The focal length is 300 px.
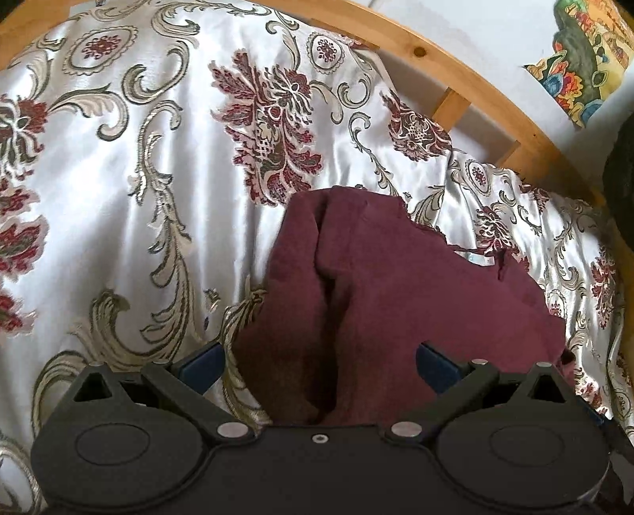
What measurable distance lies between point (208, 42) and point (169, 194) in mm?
163

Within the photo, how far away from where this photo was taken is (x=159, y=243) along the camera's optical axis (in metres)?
0.159

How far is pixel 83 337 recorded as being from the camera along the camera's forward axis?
0.117 metres

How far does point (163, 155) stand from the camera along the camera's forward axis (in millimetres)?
168

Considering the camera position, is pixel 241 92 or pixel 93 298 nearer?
pixel 93 298

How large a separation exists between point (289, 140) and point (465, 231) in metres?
0.242

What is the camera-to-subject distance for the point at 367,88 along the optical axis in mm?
371

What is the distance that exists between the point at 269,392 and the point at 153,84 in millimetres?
236

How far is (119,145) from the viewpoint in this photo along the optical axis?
0.150 metres

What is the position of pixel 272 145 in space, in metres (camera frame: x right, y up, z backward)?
(-0.046, 0.119, -0.256)

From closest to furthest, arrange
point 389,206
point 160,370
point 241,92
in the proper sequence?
1. point 160,370
2. point 241,92
3. point 389,206

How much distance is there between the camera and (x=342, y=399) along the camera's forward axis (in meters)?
0.176

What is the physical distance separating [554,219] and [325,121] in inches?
18.32

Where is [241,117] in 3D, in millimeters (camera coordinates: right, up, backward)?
(-63, 124, -207)

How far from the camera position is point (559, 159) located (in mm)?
453

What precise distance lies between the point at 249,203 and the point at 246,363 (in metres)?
0.110

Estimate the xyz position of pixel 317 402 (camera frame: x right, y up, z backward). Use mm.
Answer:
(-2, -78, -168)

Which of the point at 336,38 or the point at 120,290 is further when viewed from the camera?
the point at 336,38

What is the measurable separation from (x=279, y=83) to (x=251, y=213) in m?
0.173

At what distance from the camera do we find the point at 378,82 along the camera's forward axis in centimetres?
38.3

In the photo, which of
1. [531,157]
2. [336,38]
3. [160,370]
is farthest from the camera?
[531,157]

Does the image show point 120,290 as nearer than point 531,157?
Yes

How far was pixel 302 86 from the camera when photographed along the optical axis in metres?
0.291
